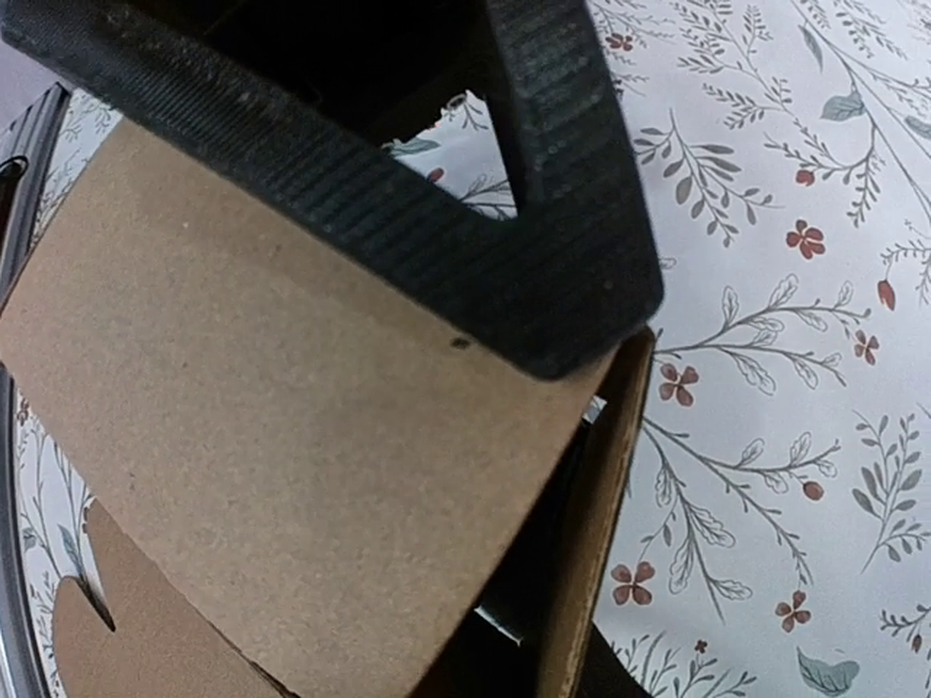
the box seen at 328,466 vertical misalignment, end effector frame: up by 5.5 centimetres
the box seen at 328,466 depth (from camera): 5.0 centimetres
side shift to align with the box seen at 328,466: left by 1.6 centimetres
